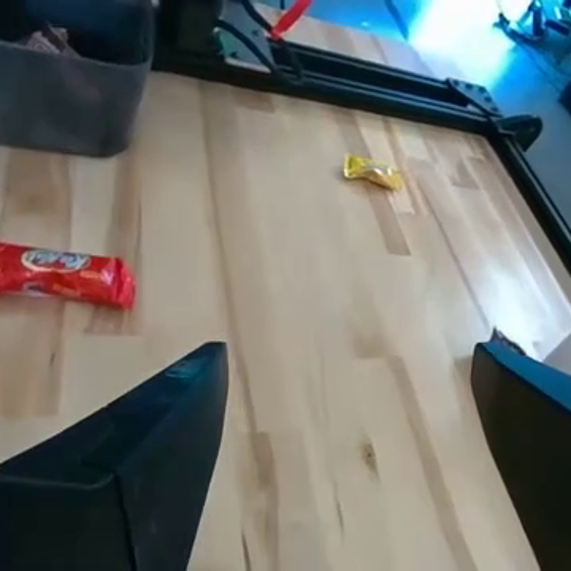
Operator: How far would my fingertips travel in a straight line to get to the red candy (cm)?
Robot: I estimate 24.9 centimetres.
